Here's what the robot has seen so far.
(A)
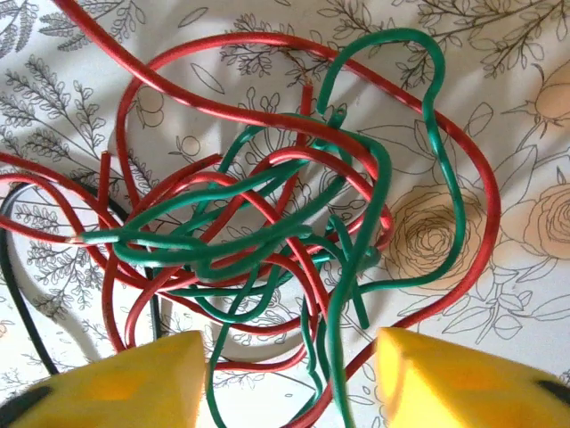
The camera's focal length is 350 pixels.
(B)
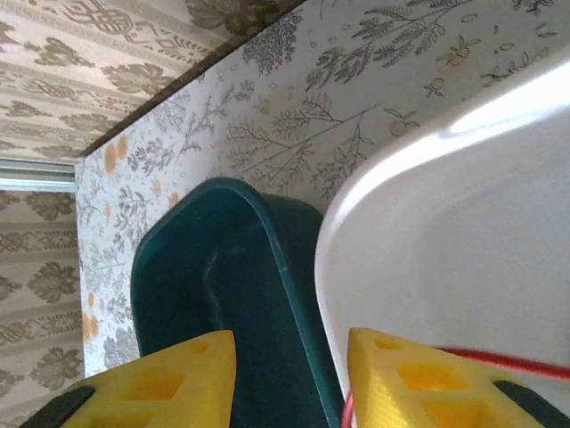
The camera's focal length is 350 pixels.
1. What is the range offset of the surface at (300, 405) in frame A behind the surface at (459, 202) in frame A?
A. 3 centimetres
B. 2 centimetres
A.
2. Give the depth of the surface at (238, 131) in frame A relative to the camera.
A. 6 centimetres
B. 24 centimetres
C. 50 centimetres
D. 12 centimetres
D.
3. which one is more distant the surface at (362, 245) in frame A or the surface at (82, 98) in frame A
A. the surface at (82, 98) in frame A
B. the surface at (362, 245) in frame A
A.
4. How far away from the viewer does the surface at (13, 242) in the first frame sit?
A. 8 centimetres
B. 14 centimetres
B.
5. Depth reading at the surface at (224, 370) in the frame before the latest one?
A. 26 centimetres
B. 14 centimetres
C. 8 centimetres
B.
